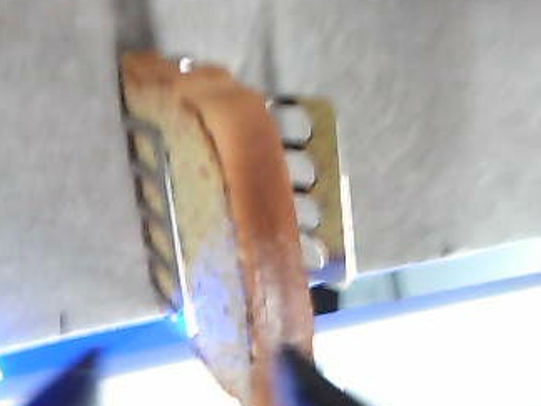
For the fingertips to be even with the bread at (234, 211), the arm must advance 2.6 inches.
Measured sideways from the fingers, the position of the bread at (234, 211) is 0.4 inches right.
